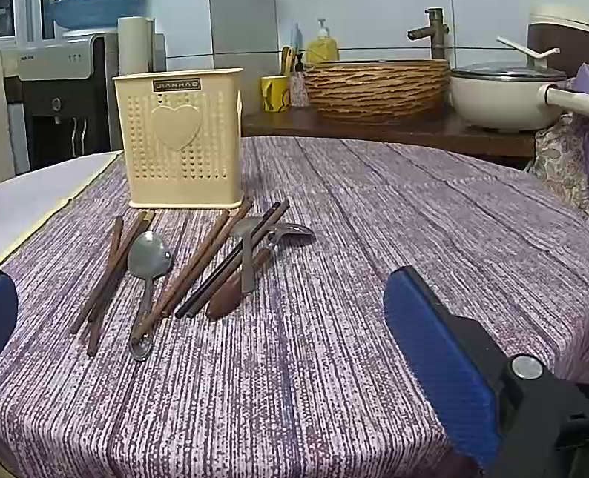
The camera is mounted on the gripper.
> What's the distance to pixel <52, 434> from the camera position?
Its depth is about 188 millimeters.
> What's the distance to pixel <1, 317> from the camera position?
Its depth is about 94 millimeters.
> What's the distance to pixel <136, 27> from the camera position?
Its depth is about 911 millimeters.
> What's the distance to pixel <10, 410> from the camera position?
Its depth is about 196 millimeters.
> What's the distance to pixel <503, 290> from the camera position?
Its depth is about 319 millimeters.
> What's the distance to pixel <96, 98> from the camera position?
Its depth is about 950 millimeters.
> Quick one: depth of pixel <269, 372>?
Roughly 251 millimeters.
